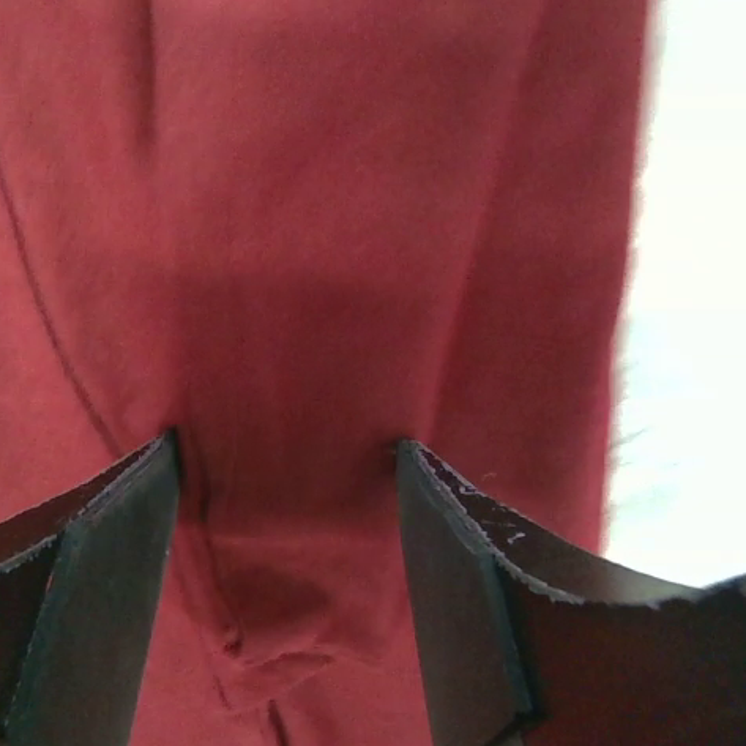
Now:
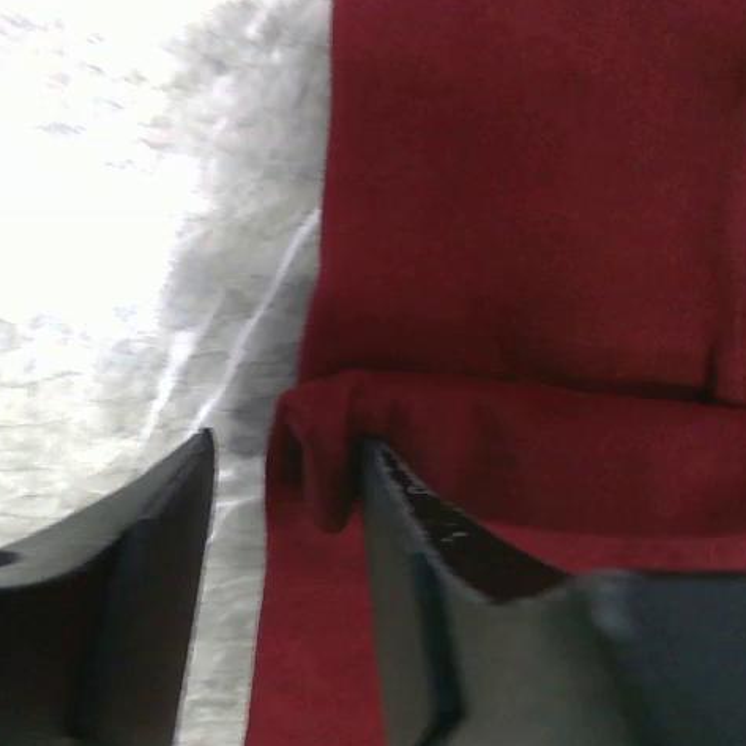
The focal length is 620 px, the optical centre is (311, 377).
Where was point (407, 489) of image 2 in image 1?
on the gripper
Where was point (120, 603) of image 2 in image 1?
on the gripper
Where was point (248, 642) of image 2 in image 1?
out of view
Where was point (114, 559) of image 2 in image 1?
on the gripper
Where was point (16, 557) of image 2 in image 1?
on the gripper
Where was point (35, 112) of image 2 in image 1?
out of view
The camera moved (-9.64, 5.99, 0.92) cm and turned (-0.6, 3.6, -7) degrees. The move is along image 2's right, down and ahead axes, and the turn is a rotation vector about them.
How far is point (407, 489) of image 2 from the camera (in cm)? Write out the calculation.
Match in image 1: it moves with the camera, so can't triangulate
Estimated depth ≈ 10.8 cm
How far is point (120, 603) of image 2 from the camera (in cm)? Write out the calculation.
Match in image 1: it moves with the camera, so can't triangulate
Estimated depth ≈ 7.4 cm
